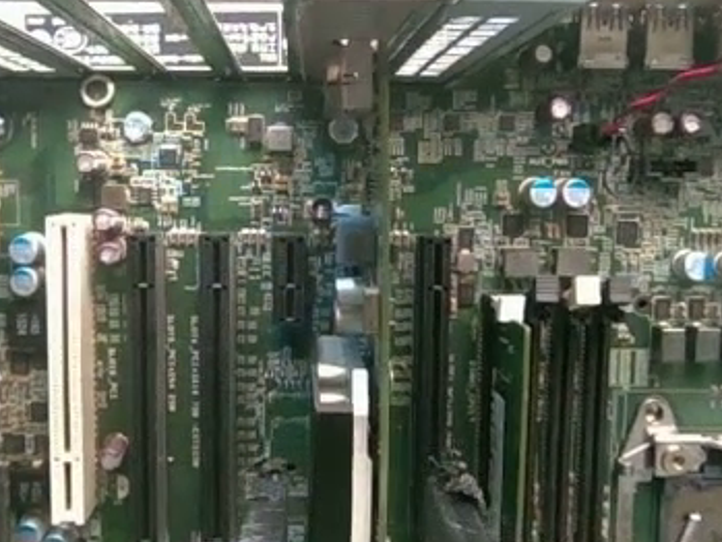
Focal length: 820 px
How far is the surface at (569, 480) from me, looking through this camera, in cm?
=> 24.6 centimetres.
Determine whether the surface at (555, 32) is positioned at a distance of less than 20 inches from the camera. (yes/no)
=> Yes.
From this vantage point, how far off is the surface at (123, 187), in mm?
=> 227 millimetres.
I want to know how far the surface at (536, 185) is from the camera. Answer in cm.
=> 22.9 centimetres.
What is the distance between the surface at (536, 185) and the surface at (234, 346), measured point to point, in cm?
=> 9.7 centimetres.
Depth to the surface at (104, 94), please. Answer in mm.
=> 225 millimetres.
